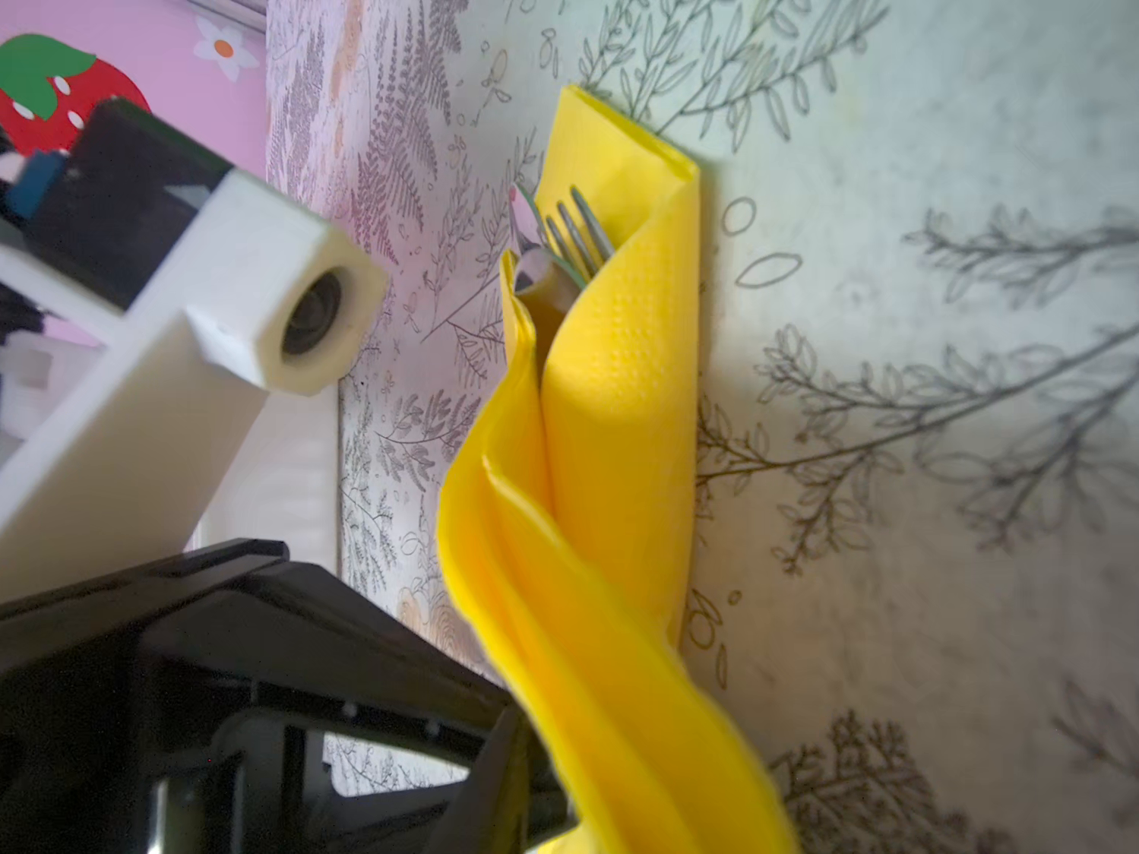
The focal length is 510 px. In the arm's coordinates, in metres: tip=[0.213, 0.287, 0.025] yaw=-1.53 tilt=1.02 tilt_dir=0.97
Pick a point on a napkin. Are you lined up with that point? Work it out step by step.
Napkin: pixel (621, 411)
Spot straight below the gripper: (643, 714)
Gap right in the picture ≈ 0.010 m (measured in the arm's xy plane; from this camera angle, the point appears left of the landing spot)
Gap up in the picture ≈ 0.056 m
Picture right, in the arm's axes = (cos(yaw), sin(yaw)) = (cos(-1.53), sin(-1.53)) = (0.041, -0.999)
Picture up, in the arm's axes = (-sin(yaw), cos(yaw)) = (0.999, 0.041)
Move = gap right × picture right + gap up × picture up = 0.010 × (0.041, -0.999) + 0.056 × (0.999, 0.041) = (0.056, -0.008) m
New position = tip + move = (0.213, 0.287) + (0.056, -0.008) = (0.269, 0.279) m
Length of the move = √(0.056² + (-0.008)²) = 0.057 m
Lined up (within 0.02 m)? 0.057 ≥ 0.02, so no
